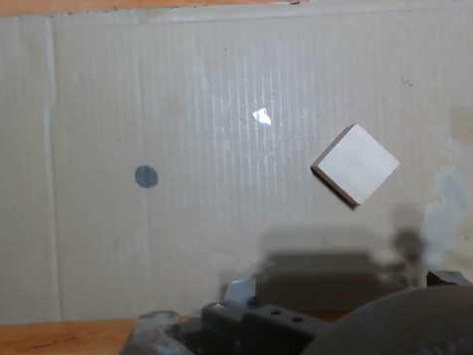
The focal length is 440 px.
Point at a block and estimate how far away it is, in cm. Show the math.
Position in the image: (355, 166)
Edges: (331, 144), (378, 186)
Apparent span = √((378 − 331)² + (186 − 144)²) = 63 px
Real span ≈ 5.2 cm
Depth = focal length × real span ÷ apparent span = 440 × 5.2 ÷ 63 = 36.3 cm
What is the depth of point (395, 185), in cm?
42.0
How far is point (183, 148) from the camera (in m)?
0.420
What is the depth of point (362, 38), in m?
0.417
